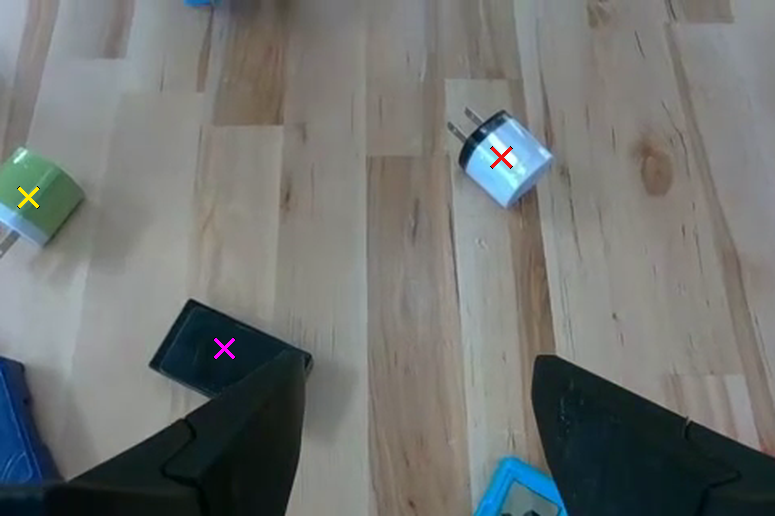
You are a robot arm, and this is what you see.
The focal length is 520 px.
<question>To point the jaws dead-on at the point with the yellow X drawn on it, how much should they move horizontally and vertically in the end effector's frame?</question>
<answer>Getting the TCP in line with the point with the yellow X drawn on it takes 16.8 cm to the left and 1.7 cm up.</answer>
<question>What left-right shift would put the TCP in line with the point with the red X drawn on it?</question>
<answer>The lateral move that lines the hand up with the point with the red X drawn on it is 4.6 cm to the right.</answer>
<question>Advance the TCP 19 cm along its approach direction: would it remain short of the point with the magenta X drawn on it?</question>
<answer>No</answer>
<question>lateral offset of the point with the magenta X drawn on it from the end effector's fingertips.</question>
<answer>Relative to the jaws, the side-to-side position of the point with the magenta X drawn on it is 7.7 cm to the left.</answer>
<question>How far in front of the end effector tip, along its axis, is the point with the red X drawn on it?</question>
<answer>Counting only the direction the gripper points, the point with the red X drawn on it is ahead of the jaw tips by 15.3 cm.</answer>
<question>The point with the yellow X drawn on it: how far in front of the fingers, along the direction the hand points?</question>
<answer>The fingertips would draw even with the point with the yellow X drawn on it after a forward move of 13.5 cm.</answer>
